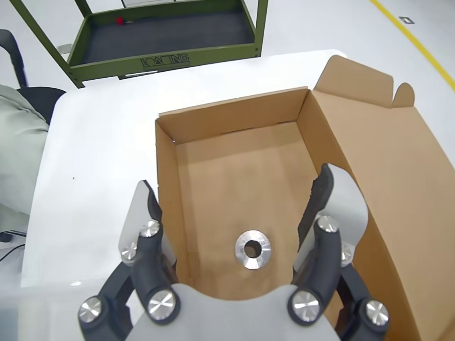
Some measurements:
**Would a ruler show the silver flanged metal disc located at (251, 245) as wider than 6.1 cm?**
nope

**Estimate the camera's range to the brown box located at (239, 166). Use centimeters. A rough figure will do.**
29

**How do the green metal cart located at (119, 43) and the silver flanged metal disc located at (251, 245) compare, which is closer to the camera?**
silver flanged metal disc

